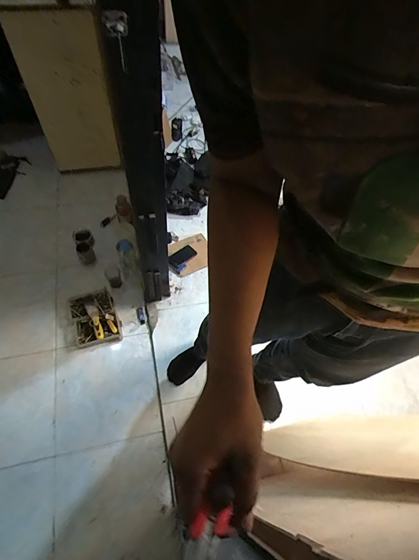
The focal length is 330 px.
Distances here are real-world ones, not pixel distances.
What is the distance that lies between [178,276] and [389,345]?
1082mm

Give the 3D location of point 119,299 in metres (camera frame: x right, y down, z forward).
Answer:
(-0.397, 0.087, 1.447)

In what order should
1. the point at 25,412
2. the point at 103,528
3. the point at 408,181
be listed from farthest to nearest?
the point at 25,412 > the point at 103,528 > the point at 408,181

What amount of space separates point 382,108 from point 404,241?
0.417 feet

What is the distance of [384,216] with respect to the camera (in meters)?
0.30

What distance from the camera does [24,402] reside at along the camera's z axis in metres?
1.25

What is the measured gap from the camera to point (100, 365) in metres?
1.32

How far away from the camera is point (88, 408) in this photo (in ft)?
4.08

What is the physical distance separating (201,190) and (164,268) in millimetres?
632

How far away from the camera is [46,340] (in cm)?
135.1

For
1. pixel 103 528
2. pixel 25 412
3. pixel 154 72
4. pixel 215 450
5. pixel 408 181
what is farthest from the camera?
pixel 25 412

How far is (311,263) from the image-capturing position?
50.5 cm

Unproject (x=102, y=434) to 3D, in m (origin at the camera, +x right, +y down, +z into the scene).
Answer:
(-0.391, 0.565, 1.196)

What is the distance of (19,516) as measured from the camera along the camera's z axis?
1.07 m

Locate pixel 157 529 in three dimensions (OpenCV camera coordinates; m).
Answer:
(-0.171, 0.822, 1.079)

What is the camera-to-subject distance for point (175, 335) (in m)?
1.39

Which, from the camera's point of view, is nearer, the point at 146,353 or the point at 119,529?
the point at 119,529

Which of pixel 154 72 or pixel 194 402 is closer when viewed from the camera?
pixel 154 72

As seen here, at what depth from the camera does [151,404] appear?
1255 millimetres

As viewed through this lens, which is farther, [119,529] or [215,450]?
[119,529]

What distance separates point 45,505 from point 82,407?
31.2 cm

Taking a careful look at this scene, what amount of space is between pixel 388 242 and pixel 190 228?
4.664 feet

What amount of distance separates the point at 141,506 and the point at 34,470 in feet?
1.30
